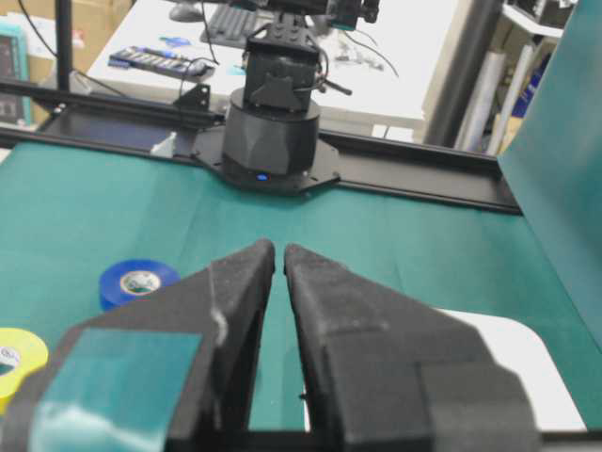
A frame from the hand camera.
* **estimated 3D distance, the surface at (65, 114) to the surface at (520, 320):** 68 cm
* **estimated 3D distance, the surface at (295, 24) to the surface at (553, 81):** 36 cm
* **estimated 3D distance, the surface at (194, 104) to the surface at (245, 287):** 88 cm
